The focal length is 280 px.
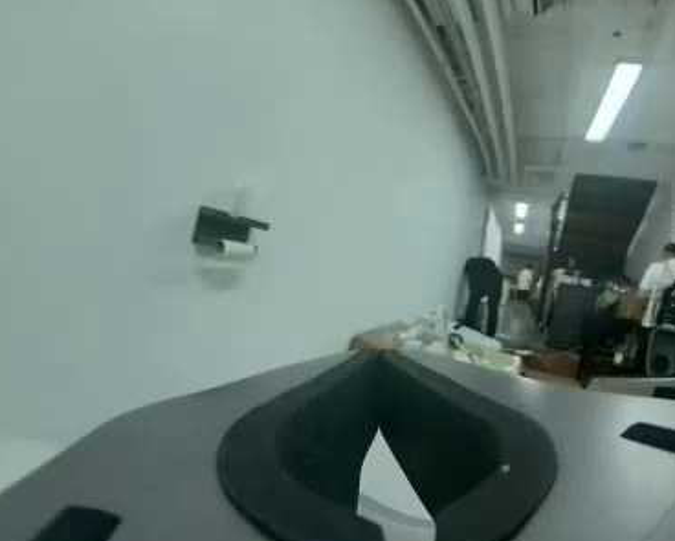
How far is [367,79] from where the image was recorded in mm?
1067

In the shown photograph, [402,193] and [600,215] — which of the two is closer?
[402,193]

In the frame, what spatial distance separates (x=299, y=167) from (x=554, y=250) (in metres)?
4.861

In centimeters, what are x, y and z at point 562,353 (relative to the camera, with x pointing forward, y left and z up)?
(290.0, -279.1, -117.8)

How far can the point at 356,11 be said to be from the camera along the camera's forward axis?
87.4cm

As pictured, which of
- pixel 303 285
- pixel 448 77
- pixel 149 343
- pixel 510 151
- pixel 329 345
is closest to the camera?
pixel 149 343

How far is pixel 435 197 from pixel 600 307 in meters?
2.840

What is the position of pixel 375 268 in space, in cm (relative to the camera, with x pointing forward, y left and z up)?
(151.5, -20.5, 0.7)

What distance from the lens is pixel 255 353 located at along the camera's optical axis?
0.973 meters

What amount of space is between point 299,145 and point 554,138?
10.426 feet

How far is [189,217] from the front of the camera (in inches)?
26.39

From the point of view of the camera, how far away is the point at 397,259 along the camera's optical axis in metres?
1.717

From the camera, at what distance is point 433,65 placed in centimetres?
156.0

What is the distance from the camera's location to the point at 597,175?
9.237 ft

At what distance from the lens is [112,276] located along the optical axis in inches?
21.86

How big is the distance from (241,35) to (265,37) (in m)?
0.088

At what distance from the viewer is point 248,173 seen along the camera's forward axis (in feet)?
2.511

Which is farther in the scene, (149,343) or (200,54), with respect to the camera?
(149,343)

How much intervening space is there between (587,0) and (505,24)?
598 mm

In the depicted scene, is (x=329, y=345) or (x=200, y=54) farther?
(x=329, y=345)

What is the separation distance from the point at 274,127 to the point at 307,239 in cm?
42.2

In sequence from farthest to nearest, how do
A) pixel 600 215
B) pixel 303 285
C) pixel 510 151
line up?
pixel 600 215, pixel 510 151, pixel 303 285

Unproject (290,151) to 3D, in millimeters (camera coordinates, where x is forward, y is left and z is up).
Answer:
(862, 163, 392)
